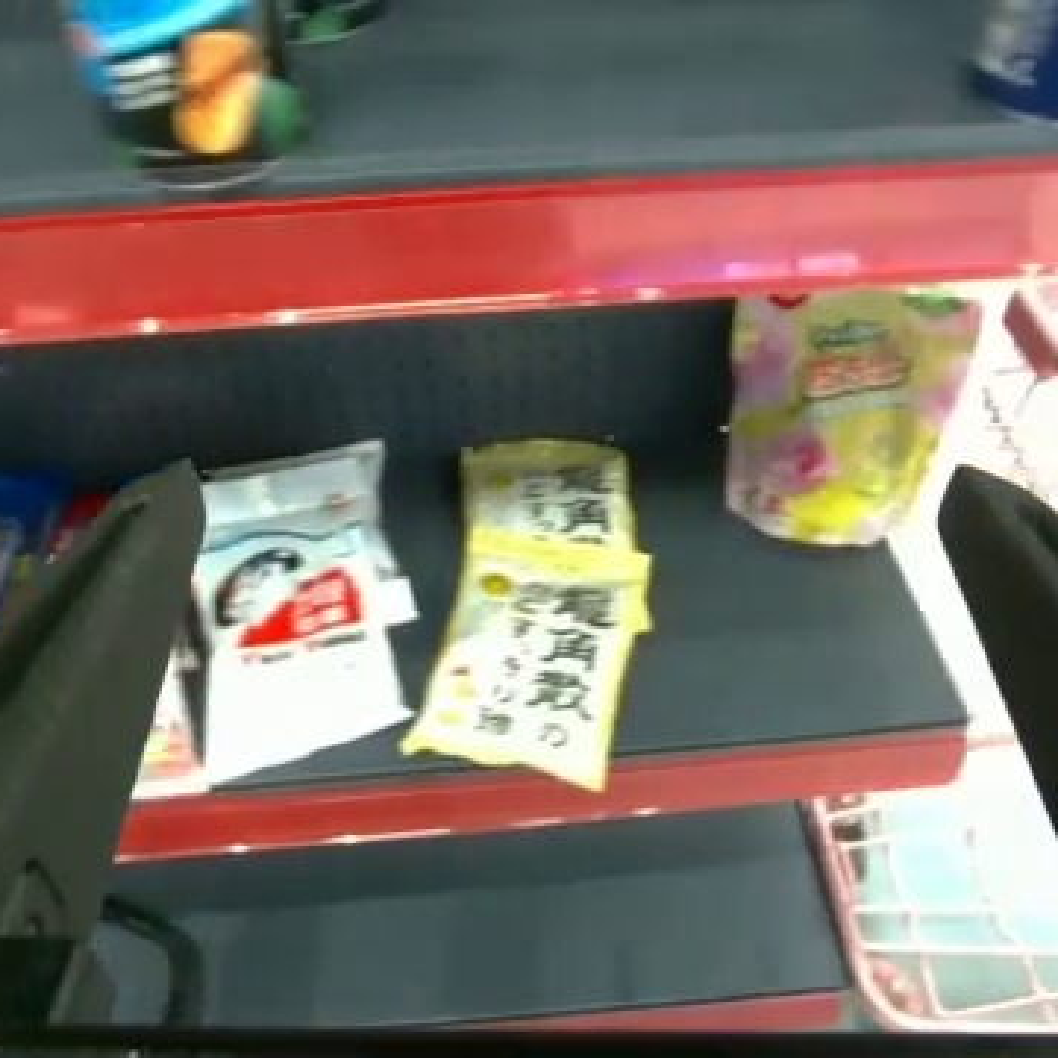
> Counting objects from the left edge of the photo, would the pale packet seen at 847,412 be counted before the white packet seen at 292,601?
no
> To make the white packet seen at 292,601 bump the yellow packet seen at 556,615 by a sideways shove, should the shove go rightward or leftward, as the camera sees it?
rightward
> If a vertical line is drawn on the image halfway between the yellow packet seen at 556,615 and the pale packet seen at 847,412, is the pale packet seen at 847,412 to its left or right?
right
